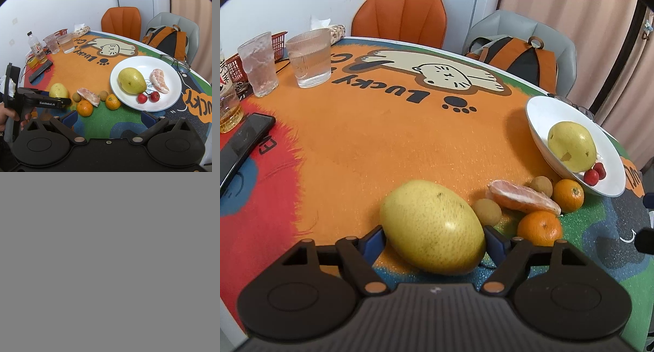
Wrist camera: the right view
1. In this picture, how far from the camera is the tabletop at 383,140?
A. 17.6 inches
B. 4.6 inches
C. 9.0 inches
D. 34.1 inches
C
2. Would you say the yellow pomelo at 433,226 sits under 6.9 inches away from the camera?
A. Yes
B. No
A
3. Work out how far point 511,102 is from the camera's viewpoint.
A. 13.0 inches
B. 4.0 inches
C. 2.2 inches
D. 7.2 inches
A
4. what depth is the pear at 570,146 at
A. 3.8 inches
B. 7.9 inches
B
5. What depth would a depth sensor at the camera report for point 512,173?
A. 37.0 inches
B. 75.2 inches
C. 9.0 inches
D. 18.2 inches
C
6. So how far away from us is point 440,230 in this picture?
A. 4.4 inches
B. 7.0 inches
A
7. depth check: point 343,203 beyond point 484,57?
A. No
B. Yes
A
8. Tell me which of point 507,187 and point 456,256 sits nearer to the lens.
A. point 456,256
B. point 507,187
A
